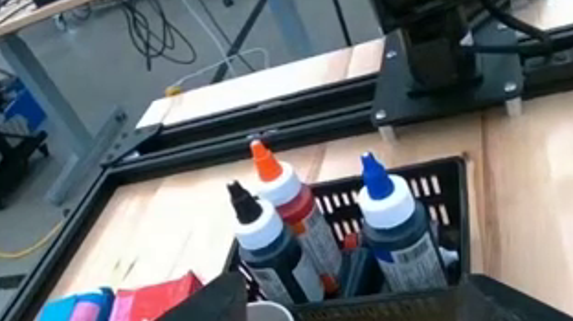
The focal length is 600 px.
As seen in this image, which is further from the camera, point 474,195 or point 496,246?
point 474,195

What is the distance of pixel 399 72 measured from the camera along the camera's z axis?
553 mm

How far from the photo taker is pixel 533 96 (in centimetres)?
48.3

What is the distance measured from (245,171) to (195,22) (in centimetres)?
308.5

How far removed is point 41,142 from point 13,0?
1042mm

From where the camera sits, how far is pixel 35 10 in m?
2.06

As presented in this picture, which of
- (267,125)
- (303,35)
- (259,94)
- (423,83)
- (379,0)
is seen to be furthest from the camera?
(303,35)

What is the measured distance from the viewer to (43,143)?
3.15m

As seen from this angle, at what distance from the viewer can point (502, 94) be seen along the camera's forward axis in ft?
1.52

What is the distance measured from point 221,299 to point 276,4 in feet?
7.30

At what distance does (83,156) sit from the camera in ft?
9.34

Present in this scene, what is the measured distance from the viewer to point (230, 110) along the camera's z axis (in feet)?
2.11

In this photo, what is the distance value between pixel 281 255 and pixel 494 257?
0.456 feet

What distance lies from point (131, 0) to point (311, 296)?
1.78 meters

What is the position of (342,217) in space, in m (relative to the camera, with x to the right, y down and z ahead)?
(0.040, 0.040, 0.417)

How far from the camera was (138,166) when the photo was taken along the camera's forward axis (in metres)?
0.64

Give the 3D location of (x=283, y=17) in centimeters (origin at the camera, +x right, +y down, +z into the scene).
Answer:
(-0.8, -53.3, 227.3)

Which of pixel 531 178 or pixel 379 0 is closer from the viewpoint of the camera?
pixel 531 178

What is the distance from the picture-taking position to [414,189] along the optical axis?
15.66 inches

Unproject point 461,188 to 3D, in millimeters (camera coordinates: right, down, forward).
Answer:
(105, 17, 352)

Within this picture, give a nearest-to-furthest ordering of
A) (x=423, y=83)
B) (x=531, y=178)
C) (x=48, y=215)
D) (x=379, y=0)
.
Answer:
1. (x=531, y=178)
2. (x=379, y=0)
3. (x=423, y=83)
4. (x=48, y=215)

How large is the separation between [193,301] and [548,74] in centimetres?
44.7
